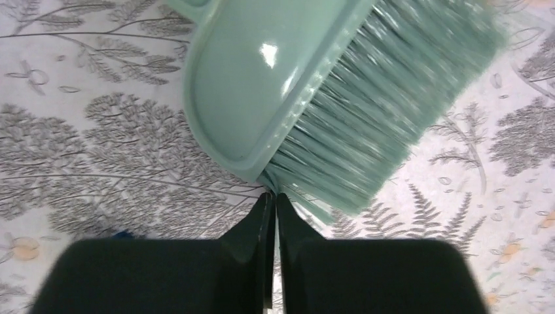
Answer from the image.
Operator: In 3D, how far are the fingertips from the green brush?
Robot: I estimate 2.5 in.
